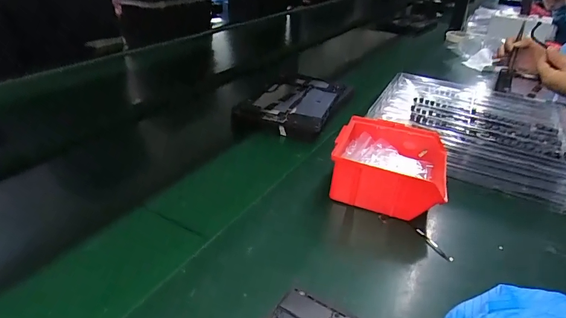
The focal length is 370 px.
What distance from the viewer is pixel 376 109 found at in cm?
57.3

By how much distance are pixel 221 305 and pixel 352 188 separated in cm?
20.1

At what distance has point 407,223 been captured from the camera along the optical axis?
0.429 metres

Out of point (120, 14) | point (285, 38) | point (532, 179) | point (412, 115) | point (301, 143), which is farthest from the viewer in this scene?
point (285, 38)

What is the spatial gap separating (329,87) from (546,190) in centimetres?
40.5

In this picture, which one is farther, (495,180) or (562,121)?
(562,121)

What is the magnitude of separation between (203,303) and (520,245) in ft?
1.134

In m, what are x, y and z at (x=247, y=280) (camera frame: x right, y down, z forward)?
(-0.034, 0.117, 0.352)

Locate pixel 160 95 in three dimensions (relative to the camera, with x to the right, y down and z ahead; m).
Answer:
(-0.300, -0.156, 0.899)

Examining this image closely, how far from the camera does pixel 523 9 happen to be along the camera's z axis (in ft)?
4.373

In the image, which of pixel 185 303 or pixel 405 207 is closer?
pixel 185 303

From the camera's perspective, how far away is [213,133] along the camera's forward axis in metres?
0.964

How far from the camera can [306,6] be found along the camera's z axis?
1.545m

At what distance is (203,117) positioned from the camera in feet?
3.051

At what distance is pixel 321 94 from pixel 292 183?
292 millimetres

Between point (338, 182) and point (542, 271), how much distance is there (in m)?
0.227

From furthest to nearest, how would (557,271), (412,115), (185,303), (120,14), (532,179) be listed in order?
1. (120,14)
2. (412,115)
3. (532,179)
4. (557,271)
5. (185,303)

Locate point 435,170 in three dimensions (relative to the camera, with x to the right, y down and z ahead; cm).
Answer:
(20.0, 1.5, 48.2)

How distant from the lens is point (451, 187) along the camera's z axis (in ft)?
1.600

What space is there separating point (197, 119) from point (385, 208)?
0.628 m

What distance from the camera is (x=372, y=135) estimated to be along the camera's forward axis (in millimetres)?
511

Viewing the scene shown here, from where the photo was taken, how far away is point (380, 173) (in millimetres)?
407

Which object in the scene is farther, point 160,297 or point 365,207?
point 365,207
